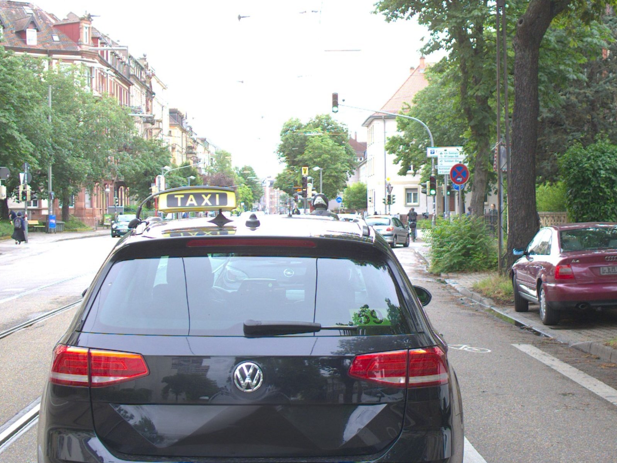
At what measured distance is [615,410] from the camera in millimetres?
10606

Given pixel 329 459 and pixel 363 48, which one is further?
pixel 363 48

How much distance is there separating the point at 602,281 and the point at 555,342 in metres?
1.79

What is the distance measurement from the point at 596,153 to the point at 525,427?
90.0ft

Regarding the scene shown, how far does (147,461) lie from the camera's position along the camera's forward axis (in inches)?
189

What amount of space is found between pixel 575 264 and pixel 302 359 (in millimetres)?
13562

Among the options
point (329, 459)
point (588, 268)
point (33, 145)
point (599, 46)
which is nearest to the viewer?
point (329, 459)

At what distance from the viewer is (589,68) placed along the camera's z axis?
3511 centimetres

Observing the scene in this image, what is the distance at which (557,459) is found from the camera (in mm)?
8380

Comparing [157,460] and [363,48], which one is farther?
[363,48]

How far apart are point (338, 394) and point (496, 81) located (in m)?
28.3

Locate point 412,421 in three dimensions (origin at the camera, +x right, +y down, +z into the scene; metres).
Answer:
(0.39, 0.71, 4.97)

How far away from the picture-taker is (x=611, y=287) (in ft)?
58.5

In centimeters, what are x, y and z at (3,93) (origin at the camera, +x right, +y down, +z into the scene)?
(-1757, -786, 7608)

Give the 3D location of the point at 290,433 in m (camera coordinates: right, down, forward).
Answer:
(-0.07, 0.75, 4.91)

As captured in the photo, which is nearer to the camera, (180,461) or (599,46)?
(180,461)

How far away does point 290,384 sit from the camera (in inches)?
191

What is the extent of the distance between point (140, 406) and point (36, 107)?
75.3 m

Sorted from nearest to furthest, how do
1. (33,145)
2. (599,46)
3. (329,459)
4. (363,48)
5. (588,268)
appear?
(329,459) → (588,268) → (599,46) → (363,48) → (33,145)

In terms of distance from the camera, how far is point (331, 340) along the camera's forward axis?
490 centimetres

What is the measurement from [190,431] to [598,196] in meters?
31.9

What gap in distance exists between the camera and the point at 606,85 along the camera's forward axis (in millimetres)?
38819

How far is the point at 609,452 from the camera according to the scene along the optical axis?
8.71 metres
